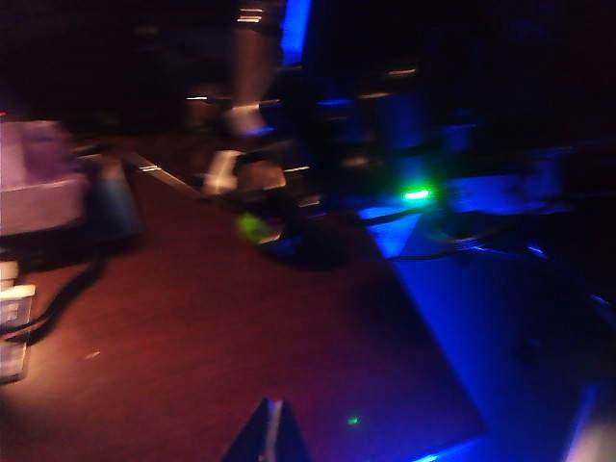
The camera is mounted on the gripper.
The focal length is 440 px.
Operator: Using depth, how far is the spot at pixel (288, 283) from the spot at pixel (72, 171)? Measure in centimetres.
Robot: approx 29.3 centimetres
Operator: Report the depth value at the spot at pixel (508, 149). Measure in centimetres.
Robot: The camera is 32.1 centimetres from the spot at pixel (508, 149).
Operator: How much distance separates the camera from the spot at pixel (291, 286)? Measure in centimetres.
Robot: That's 55.1 centimetres.
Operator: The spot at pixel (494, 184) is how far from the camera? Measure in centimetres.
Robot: It's about 31.7 centimetres away.
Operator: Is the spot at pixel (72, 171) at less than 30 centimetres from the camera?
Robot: no
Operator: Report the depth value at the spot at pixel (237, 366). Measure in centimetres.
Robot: The spot at pixel (237, 366) sits about 46.9 centimetres away.
